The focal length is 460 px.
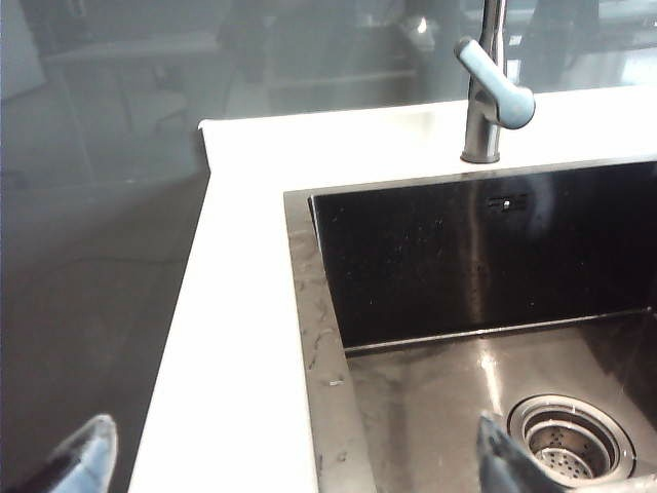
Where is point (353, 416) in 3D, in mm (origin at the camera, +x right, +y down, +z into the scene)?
(7, 77, 213)

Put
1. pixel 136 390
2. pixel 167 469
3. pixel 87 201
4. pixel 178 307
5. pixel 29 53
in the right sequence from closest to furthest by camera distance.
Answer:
1. pixel 167 469
2. pixel 178 307
3. pixel 29 53
4. pixel 87 201
5. pixel 136 390

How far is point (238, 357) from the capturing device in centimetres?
26.5

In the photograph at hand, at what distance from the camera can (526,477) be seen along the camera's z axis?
8.0cm

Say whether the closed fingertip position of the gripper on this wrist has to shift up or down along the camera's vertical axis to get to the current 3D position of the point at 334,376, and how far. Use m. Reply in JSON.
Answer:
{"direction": "down", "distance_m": 0.028}

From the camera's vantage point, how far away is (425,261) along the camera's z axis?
0.525 m

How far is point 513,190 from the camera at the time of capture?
0.505 meters

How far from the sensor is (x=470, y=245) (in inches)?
20.69

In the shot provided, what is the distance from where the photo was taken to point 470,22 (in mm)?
575

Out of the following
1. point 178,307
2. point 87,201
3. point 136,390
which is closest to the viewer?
point 178,307

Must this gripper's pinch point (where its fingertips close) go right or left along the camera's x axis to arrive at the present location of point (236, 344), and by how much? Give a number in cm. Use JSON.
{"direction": "left", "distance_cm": 5.0}

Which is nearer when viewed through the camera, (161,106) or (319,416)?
(319,416)

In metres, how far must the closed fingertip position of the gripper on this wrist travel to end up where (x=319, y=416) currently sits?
0.127

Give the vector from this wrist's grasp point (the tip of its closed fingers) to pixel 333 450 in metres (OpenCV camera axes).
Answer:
(0.007, 0.048, 0.102)

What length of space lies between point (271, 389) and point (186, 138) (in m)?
0.418

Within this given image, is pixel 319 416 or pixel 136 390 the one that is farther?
pixel 136 390

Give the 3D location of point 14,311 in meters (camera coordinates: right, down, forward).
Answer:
(-0.432, 0.086, 0.626)

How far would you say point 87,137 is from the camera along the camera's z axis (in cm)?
55.0

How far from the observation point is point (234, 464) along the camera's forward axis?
203 millimetres

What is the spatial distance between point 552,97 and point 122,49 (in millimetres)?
534

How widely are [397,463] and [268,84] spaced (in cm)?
44.1

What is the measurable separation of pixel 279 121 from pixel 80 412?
0.537m

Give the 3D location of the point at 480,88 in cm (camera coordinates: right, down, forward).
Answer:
(15.2, -16.9, 49.6)

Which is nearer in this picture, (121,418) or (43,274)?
(43,274)

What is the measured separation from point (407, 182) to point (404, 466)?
10.94 inches

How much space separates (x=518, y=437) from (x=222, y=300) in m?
0.322

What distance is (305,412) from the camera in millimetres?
224
